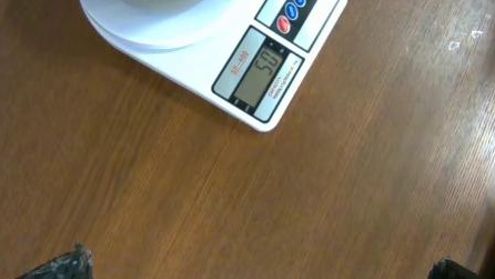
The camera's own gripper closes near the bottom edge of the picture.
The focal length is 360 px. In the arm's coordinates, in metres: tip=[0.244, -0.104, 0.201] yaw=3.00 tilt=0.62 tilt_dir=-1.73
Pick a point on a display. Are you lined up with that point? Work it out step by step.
Display: pixel (261, 73)
Spot straight below the gripper: (261, 228)
Offset right in the image ≈ -0.001 m
Offset up in the image ≈ 0.130 m
Image right, in the arm's axes = (cos(yaw), sin(yaw)) = (cos(3.00), sin(3.00)) = (-0.990, 0.141)
Image up, in the arm's axes = (-sin(yaw), cos(yaw)) = (-0.141, -0.990)
Move = offset right · image right + offset up · image up = -0.001 · (-0.990, 0.141) + 0.130 · (-0.141, -0.990) = (-0.017, -0.129) m
Goal = tip + move = (0.244, -0.104) + (-0.017, -0.129) = (0.227, -0.233) m
Distance to move = √((-0.017)² + (-0.129)²) = 0.130 m
Lined up (within 0.02 m)? 0.130 ≥ 0.02, so no
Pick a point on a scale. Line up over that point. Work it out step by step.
Scale: pixel (232, 40)
Spot straight below the gripper: (261, 228)
Offset right in the image ≈ -0.026 m
Offset up in the image ≈ 0.157 m
Image right, in the arm's axes = (cos(yaw), sin(yaw)) = (cos(3.00), sin(3.00)) = (-0.990, 0.141)
Image up, in the arm's axes = (-sin(yaw), cos(yaw)) = (-0.141, -0.990)
Move = offset right · image right + offset up · image up = -0.026 · (-0.990, 0.141) + 0.157 · (-0.141, -0.990) = (0.004, -0.159) m
Goal = tip + move = (0.244, -0.104) + (0.004, -0.159) = (0.248, -0.263) m
Distance to move = √(0.004² + (-0.159)²) = 0.159 m
Lined up before the move (within 0.02 m)? 0.159 ≥ 0.02, so no
